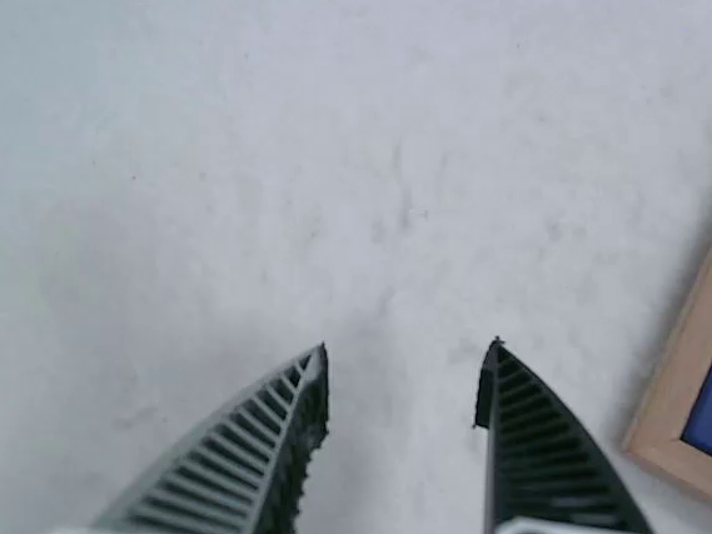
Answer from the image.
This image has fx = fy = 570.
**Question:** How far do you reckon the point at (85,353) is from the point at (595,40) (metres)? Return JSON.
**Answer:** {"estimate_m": 0.186}

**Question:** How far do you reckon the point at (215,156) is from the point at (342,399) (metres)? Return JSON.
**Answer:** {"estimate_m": 0.088}

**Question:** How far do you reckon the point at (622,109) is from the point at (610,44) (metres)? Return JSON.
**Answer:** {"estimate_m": 0.025}

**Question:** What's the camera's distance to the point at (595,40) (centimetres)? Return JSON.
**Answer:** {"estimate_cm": 18.6}

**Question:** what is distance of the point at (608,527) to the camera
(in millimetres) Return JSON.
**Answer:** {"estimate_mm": 84}

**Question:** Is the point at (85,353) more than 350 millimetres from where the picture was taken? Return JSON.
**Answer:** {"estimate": false}

